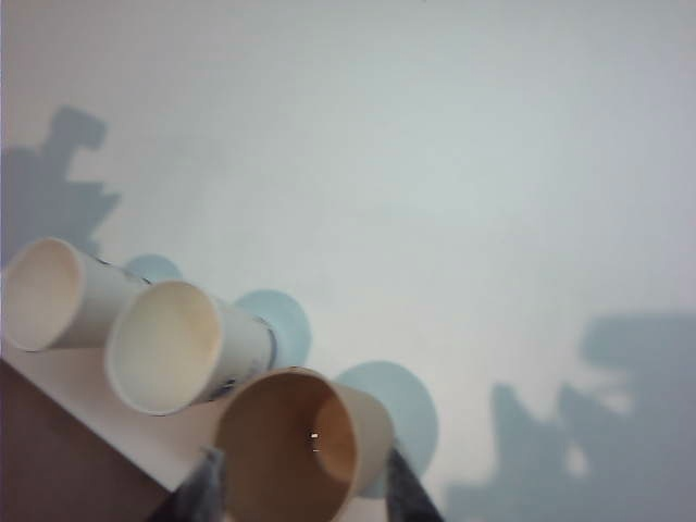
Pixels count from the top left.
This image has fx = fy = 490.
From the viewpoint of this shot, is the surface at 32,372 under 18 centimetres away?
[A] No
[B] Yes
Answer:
A
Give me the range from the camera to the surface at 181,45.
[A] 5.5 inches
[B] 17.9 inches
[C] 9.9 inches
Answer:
B
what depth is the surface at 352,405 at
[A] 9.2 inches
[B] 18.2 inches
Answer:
A
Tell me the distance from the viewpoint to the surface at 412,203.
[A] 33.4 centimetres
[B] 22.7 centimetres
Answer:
A
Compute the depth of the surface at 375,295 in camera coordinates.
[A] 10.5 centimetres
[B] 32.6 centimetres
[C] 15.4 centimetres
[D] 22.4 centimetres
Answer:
B
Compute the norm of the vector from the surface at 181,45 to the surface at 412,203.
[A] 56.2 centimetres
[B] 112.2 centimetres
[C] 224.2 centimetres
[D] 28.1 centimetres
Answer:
D
